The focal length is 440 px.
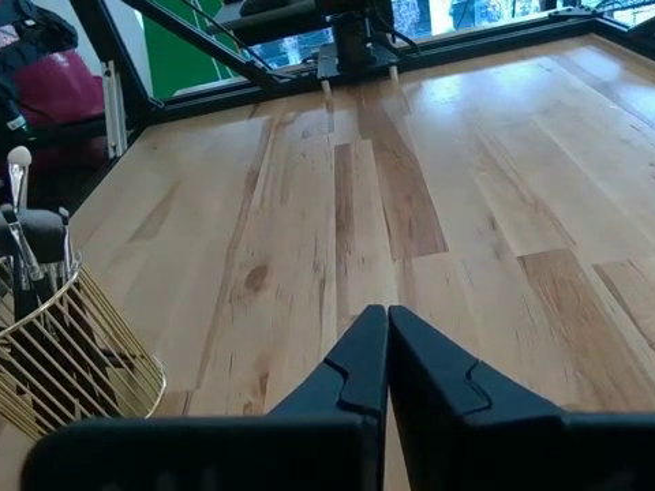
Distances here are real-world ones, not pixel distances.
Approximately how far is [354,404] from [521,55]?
27.81 inches

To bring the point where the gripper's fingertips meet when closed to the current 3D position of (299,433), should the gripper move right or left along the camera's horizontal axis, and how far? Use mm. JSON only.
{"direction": "left", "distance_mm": 18}

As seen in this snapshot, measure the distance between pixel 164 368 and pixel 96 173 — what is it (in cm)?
41.0

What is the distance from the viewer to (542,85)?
53.7 centimetres

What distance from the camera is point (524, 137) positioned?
447 millimetres

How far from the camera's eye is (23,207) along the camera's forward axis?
0.759 feet

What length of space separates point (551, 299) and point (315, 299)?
6.31 inches

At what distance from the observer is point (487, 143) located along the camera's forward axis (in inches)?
17.77

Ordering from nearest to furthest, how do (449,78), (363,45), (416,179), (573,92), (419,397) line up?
(419,397) → (416,179) → (573,92) → (449,78) → (363,45)

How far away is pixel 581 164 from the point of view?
0.385m

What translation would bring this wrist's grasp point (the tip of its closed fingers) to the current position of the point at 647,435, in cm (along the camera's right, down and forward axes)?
(0.9, -0.3, -7.5)

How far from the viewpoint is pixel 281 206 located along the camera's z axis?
442 mm

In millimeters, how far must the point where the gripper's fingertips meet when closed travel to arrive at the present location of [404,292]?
207

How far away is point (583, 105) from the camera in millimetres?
472

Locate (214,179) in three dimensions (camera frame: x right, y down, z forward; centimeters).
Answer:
(-13.2, -7.8, 52.7)

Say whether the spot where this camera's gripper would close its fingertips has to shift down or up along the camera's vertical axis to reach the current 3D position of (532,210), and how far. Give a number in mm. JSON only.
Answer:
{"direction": "up", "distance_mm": 47}

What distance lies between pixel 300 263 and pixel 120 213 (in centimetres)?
26.1

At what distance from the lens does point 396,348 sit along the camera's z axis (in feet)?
0.287

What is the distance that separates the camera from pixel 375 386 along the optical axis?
66mm

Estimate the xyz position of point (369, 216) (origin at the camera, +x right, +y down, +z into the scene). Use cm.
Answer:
(3.8, -2.6, 39.5)

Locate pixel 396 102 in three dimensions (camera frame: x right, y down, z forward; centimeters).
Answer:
(9.3, -19.2, 59.1)

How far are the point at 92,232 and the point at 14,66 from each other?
498 mm

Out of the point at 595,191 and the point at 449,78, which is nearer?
the point at 595,191

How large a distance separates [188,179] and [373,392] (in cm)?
52.0

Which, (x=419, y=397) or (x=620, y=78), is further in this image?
(x=620, y=78)

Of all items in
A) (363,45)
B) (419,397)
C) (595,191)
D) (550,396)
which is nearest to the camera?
(419,397)
